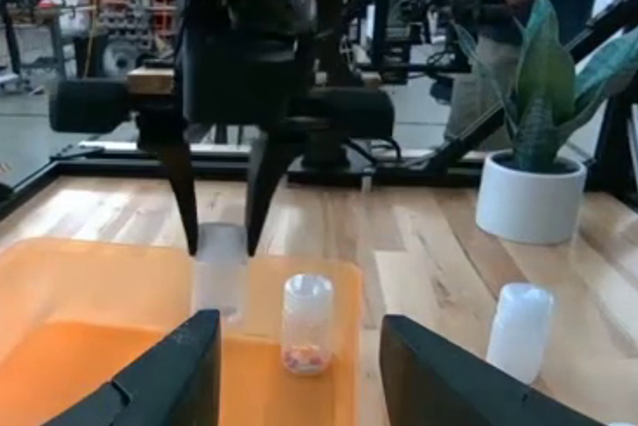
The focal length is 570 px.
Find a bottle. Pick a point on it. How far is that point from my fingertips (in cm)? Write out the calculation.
Where the fingertips would meet: at (309, 345), depth: about 11.0 cm
Bottle: at (309, 290), depth: about 36.6 cm
Ahead = object depth - fingertip depth = 36.6 - 11.0 = 25.6 cm
Right of the fingertips: about 2.4 cm
Down from the fingertips: about 1.0 cm
Straight-line distance = sqrt(ahead^2 + right^2 + down^2) = sqrt(25.6^2 + 2.4^2 + 1.0^2) = 25.7 cm
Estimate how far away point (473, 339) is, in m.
0.419
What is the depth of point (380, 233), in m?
0.604
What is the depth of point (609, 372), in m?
0.382
